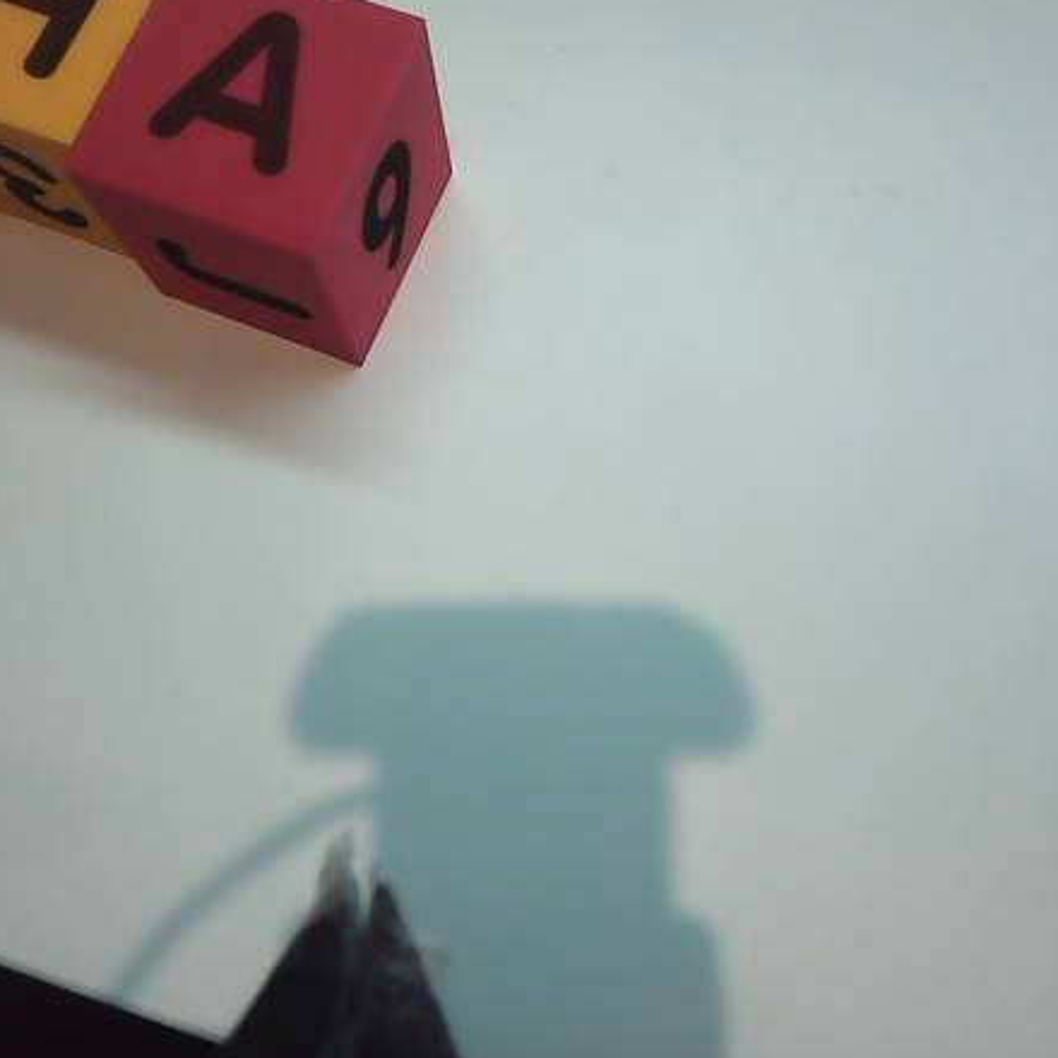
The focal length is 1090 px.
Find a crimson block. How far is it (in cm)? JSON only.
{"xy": [260, 150], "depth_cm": 19.2}
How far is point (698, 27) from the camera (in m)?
0.251
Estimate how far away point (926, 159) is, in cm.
23.8
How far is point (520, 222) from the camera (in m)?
0.241
